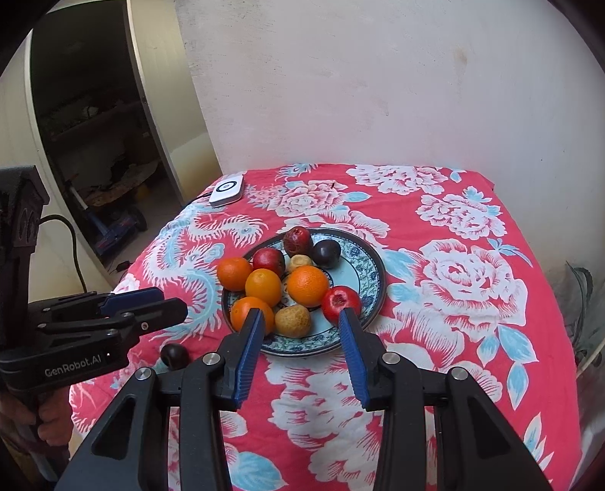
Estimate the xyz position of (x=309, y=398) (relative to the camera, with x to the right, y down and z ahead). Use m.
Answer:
(0.005, 0.104, 0.135)

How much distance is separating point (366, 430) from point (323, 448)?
0.030 metres

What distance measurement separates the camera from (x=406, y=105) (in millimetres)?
320

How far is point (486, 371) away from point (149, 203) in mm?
2643

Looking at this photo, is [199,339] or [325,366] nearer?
[325,366]

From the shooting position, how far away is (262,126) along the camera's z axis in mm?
420

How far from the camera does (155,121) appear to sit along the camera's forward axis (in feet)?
3.579

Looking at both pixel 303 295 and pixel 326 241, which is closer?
pixel 303 295

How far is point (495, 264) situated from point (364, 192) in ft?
0.696

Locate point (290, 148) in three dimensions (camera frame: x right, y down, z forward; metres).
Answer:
(-0.024, -0.191, 0.437)

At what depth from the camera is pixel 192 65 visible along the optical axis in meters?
0.348

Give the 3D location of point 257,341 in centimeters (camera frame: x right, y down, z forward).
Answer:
(-2.0, 4.3, 9.8)

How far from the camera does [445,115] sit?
304mm

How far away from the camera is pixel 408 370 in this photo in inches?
2.65

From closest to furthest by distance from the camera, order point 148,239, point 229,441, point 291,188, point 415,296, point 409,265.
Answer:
point 229,441, point 415,296, point 409,265, point 291,188, point 148,239

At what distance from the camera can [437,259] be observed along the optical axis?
20.9 cm

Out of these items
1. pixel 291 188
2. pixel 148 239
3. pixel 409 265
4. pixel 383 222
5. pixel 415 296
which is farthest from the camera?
pixel 148 239

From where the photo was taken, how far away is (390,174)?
0.372 m

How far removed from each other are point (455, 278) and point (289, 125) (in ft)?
1.241

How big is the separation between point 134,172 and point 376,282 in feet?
10.554

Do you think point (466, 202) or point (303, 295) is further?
point (466, 202)

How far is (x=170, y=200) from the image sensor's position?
1.915m

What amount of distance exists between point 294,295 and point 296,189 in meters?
0.236
